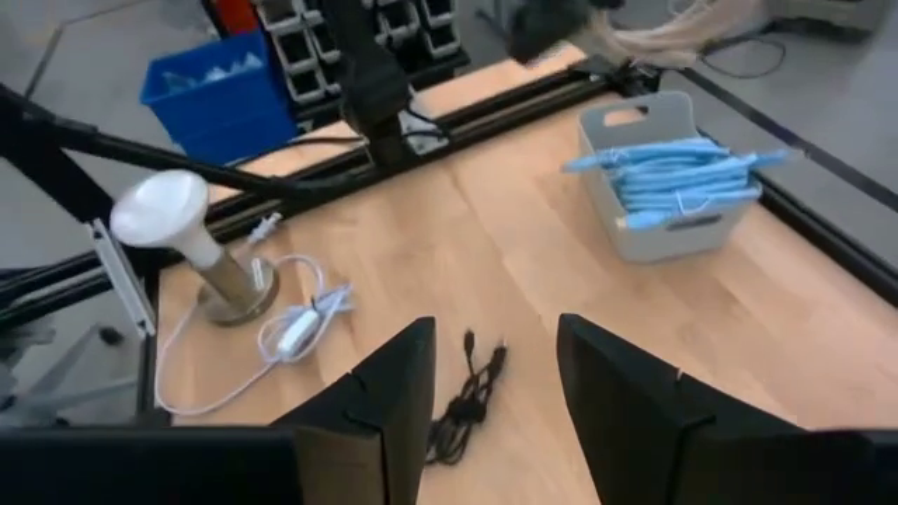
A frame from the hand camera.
**Does the end effector need a leftward or rightward shift to align with the gray bin at <693, 233>? Tell me briefly.**
Right, I think.

**distance camera the gray bin at <693, 233>
(in cm) Tell me briefly.**
Depth: 46.0 cm.

